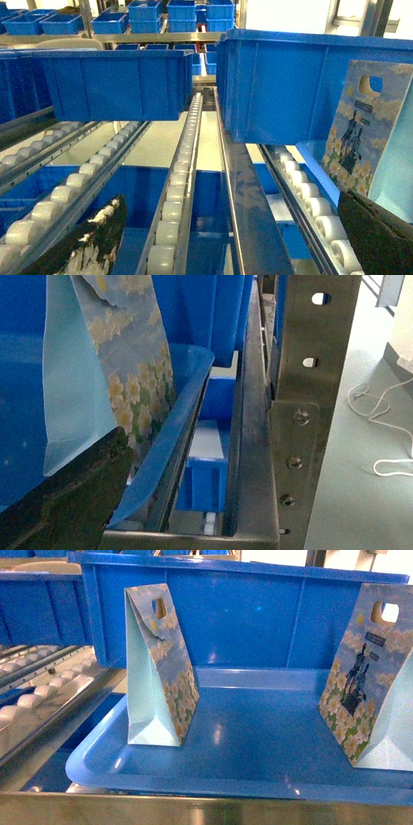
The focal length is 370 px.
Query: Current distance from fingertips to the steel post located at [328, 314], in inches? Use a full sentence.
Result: Measured from the fingertips, the steel post located at [328, 314] is 6.2 inches away.
